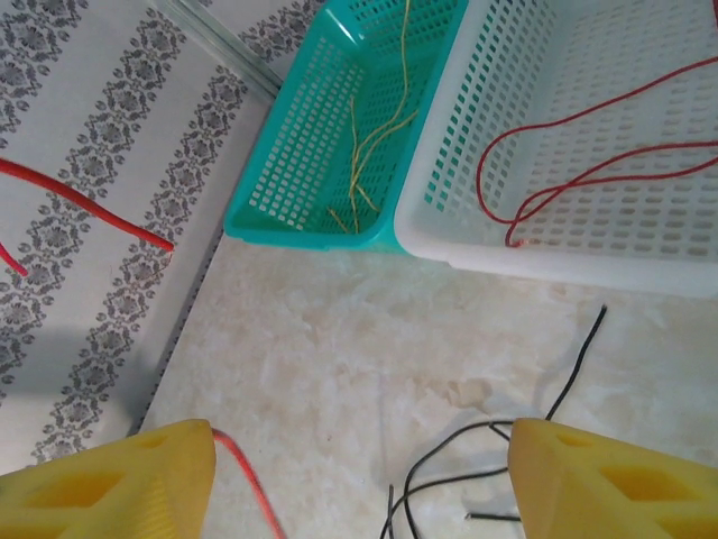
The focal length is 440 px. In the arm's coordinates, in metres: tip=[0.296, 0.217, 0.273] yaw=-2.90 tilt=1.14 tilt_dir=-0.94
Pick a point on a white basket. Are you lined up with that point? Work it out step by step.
White basket: at (530, 61)
Where the gripper would land if lowered straight down: (634, 504)
Gap right in the picture ≈ 0.029 m, after correcting for the viewing angle (in raw pixels, the point is left of the landing spot)
Gap up in the picture ≈ 0.366 m
Picture right, in the arm's axes = (cos(yaw), sin(yaw)) = (cos(-2.90), sin(-2.90)) = (-0.971, -0.239)
Picture up, in the arm's axes = (-sin(yaw), cos(yaw)) = (0.239, -0.971)
Move = gap right × picture right + gap up × picture up = 0.029 × (-0.971, -0.239) + 0.366 × (0.239, -0.971) = (0.059, -0.362) m
New position = tip + move = (0.296, 0.217) + (0.059, -0.362) = (0.355, -0.145) m
Distance to move = √(0.059² + (-0.362)²) = 0.367 m
Lined up (within 0.02 m)? 0.367 ≥ 0.02, so no
